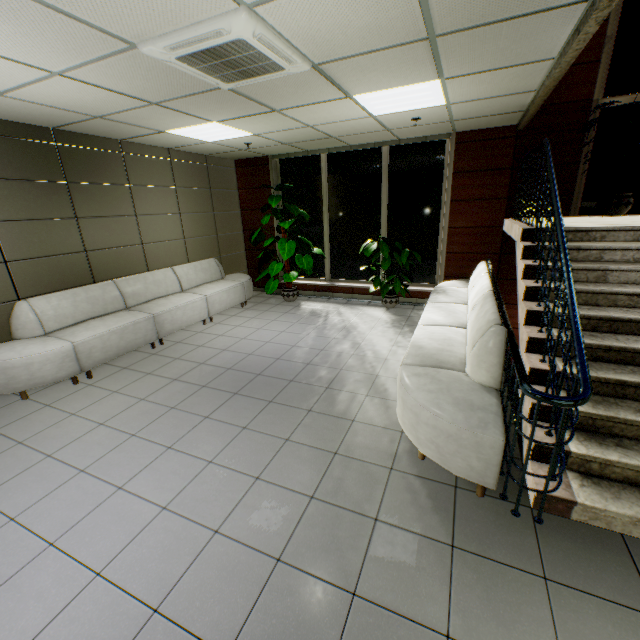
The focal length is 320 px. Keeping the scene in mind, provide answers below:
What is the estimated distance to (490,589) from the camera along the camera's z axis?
182cm

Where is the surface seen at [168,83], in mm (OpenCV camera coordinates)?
(-1466, -2288, 3096)

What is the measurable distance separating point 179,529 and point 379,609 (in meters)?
1.41

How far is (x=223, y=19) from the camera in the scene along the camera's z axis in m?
2.07

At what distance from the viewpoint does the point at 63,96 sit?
3.30 metres

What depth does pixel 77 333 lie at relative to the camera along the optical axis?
14.4 feet

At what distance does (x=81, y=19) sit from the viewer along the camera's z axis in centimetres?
206

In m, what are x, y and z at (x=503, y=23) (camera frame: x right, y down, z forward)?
(1.32, -2.14, 2.31)

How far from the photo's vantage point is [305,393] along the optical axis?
3840 mm

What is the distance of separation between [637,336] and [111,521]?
461 centimetres

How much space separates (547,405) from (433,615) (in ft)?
5.66

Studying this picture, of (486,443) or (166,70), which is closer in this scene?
(486,443)

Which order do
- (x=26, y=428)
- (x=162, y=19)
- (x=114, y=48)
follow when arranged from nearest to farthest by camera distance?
(x=162, y=19), (x=114, y=48), (x=26, y=428)

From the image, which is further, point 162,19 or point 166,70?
point 166,70

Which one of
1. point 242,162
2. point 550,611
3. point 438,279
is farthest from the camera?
point 242,162

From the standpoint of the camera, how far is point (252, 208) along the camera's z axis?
8094mm

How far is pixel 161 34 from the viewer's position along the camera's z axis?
2.25 meters

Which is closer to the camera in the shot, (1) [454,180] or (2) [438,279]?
(1) [454,180]

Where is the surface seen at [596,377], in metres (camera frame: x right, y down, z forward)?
(2.25, 0.47, 2.60)

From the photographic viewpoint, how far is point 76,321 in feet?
15.4

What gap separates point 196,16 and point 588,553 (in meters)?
4.20

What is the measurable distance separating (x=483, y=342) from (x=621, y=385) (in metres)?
1.10

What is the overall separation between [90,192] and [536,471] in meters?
6.56
